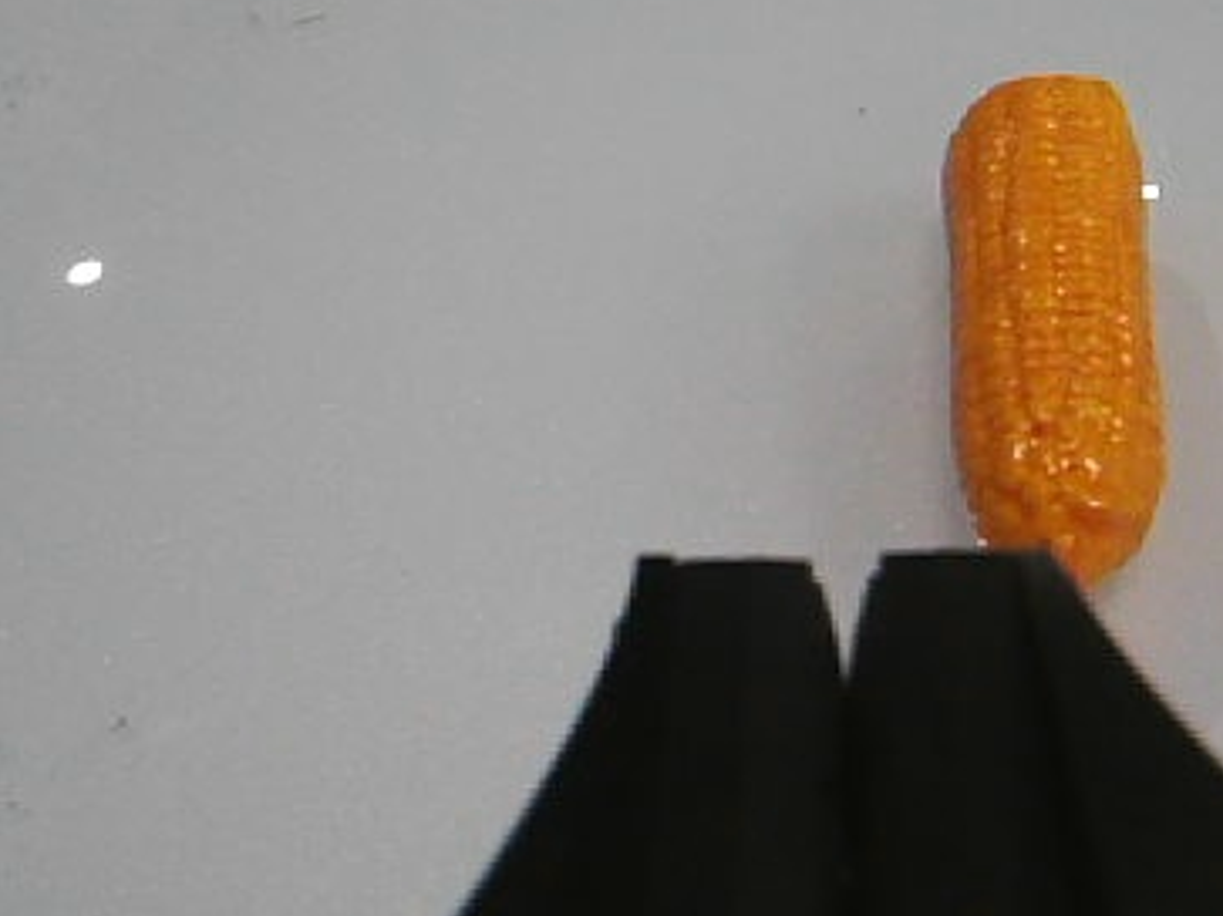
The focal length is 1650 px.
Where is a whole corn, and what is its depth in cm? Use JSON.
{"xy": [1059, 321], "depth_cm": 30.7}
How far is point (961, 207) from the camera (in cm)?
34.6
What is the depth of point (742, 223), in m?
0.416
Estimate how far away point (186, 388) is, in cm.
39.4
